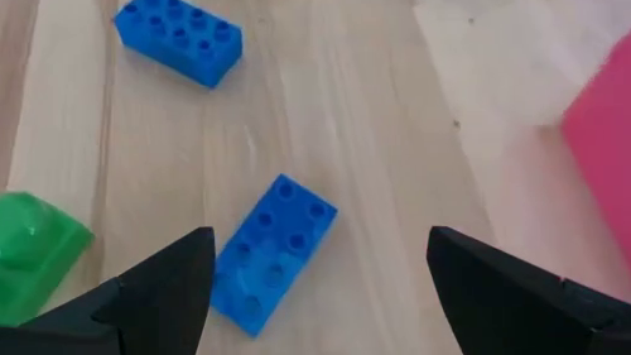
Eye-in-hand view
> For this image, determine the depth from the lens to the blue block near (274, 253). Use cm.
16.3cm
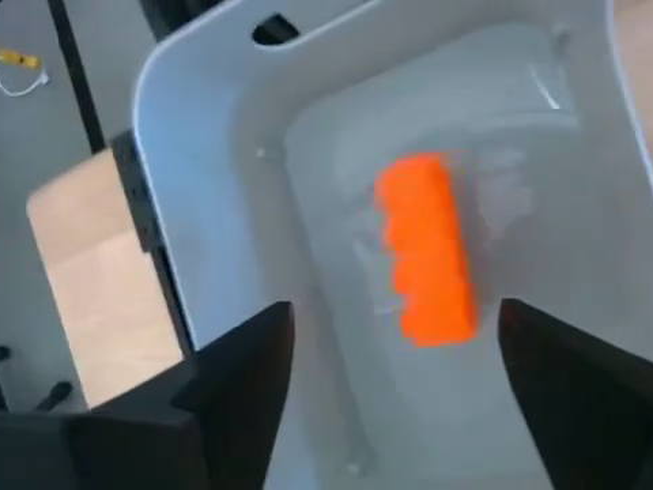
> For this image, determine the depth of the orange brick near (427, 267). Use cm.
16.0cm
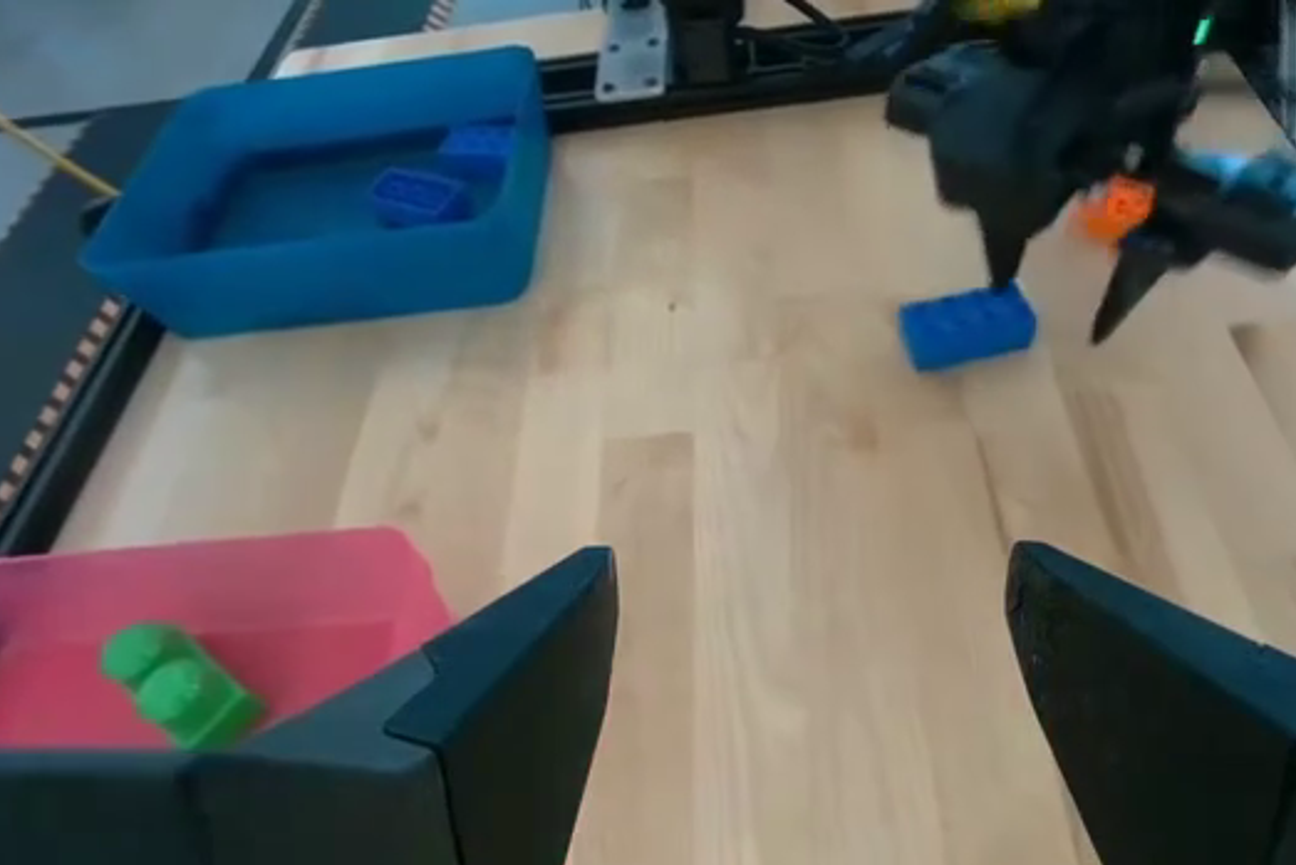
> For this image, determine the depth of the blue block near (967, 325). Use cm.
40.9cm
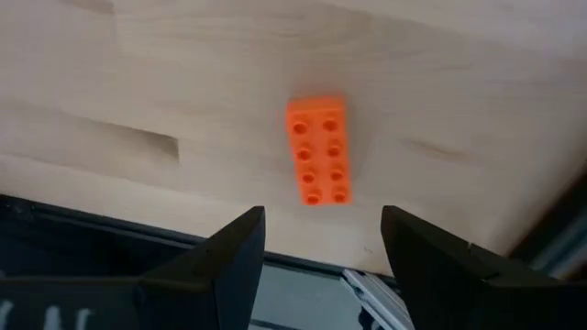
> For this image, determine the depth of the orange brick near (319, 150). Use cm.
16.2cm
